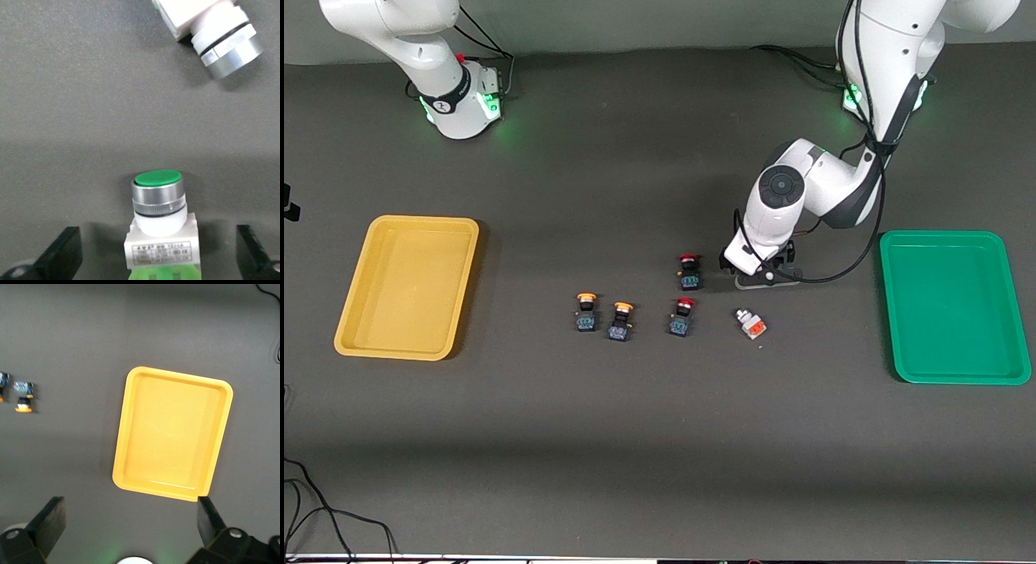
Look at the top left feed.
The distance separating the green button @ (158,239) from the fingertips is 3 centimetres.
